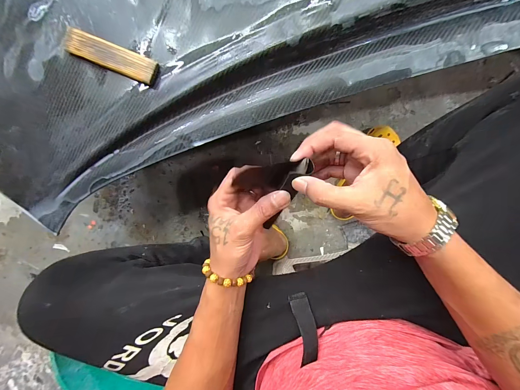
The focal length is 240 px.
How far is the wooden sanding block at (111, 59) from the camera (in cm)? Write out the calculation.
Edges: (64, 36), (157, 76)
True size ~ 15.9 cm
Apparent size = sqrt((157 - 64)**2 + (76 - 36)**2) = 101 px
Depth = focal length * true size / apparent size = 240 * 15.9 / 101 = 37.8 cm
